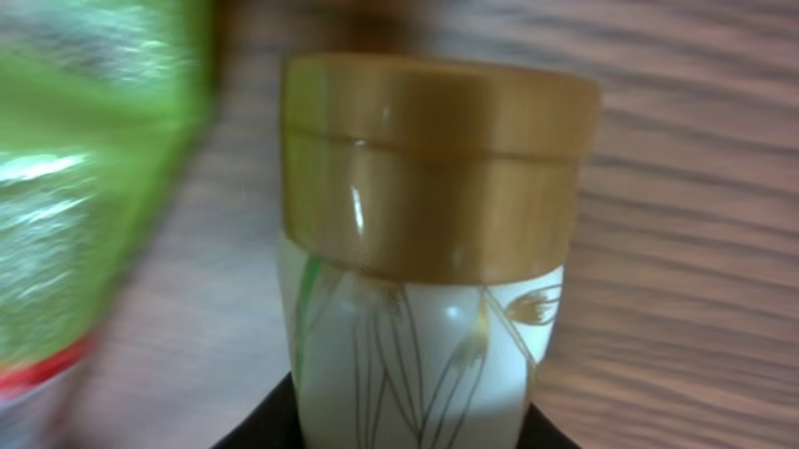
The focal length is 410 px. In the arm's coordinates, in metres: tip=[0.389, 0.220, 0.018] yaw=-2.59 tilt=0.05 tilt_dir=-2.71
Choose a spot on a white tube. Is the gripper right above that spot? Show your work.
White tube: pixel (418, 361)
Spot straight below the gripper: (392, 310)
Gap right in the image ~ 0.003 m
Gap up in the image ~ 0.024 m (measured in the arm's xy plane; from this camera angle, the point appears below the landing spot)
Image right, in the arm's axes = (cos(yaw), sin(yaw)) = (cos(-2.59), sin(-2.59)) = (-0.852, -0.524)
Image up, in the arm's axes = (-sin(yaw), cos(yaw)) = (0.524, -0.852)
Move = gap right * image right + gap up * image up = 0.003 * (-0.852, -0.524) + 0.024 * (0.524, -0.852) = (0.010, -0.022) m
Goal = tip + move = (0.389, 0.220) + (0.010, -0.022) = (0.399, 0.198) m
Distance to move = sqrt(0.010**2 + (-0.022)**2) = 0.024 m
Lined up (within 0.02 m)? 0.024 >= 0.02, so no
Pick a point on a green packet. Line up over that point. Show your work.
Green packet: pixel (88, 187)
Spot straight below the gripper: (392, 310)
Gap right in the image ~ -0.074 m
Gap up in the image ~ 0.038 m
Image right, in the arm's axes = (cos(yaw), sin(yaw)) = (cos(-2.59), sin(-2.59)) = (-0.852, -0.524)
Image up, in the arm's axes = (-sin(yaw), cos(yaw)) = (0.524, -0.852)
Move = gap right * image right + gap up * image up = -0.074 * (-0.852, -0.524) + 0.038 * (0.524, -0.852) = (0.083, 0.006) m
Goal = tip + move = (0.389, 0.220) + (0.083, 0.006) = (0.472, 0.226) m
Distance to move = sqrt(0.083**2 + 0.006**2) = 0.083 m
Lined up to begin with (within 0.02 m)? 0.083 >= 0.02, so no
